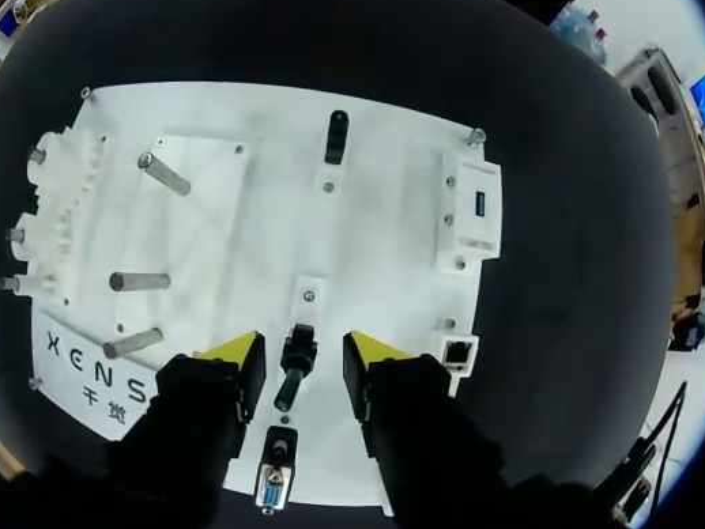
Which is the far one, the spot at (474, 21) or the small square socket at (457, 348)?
the spot at (474, 21)

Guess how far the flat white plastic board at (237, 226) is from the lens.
13.3 centimeters

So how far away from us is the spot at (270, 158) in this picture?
13.6 centimeters

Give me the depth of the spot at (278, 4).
14.7 centimeters

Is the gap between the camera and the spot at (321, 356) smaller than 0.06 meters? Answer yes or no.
no

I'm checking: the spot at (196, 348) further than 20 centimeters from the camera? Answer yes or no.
no

